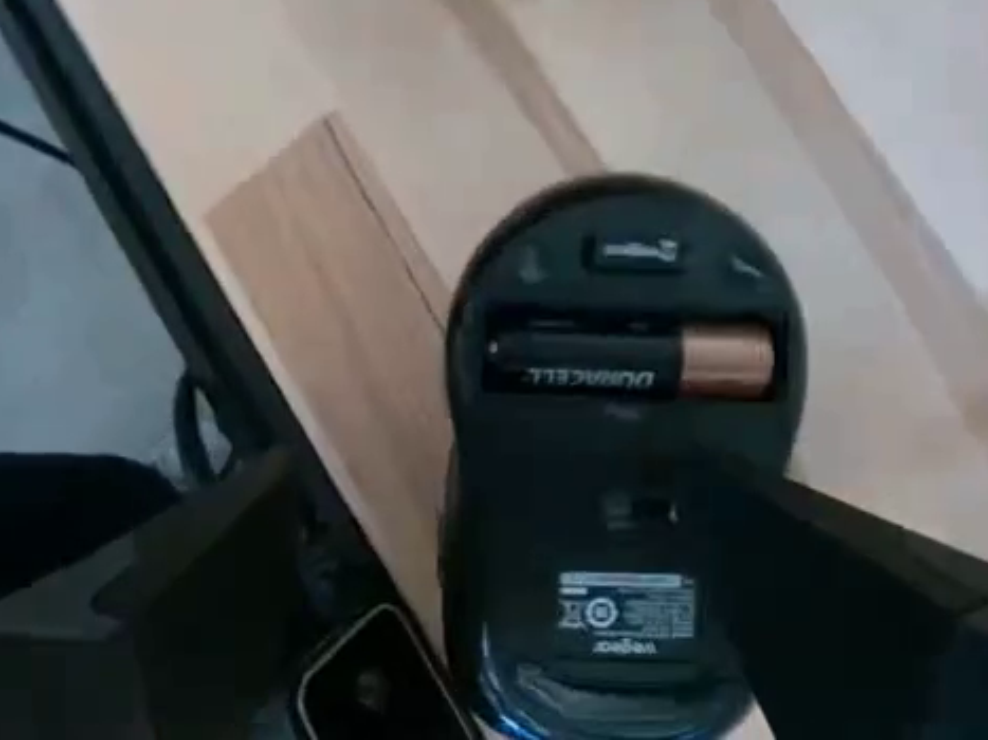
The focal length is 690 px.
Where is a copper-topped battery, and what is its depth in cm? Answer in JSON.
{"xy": [726, 349], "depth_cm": 10.3}
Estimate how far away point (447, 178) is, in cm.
16.0
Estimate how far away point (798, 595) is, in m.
0.078
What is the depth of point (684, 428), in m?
0.105
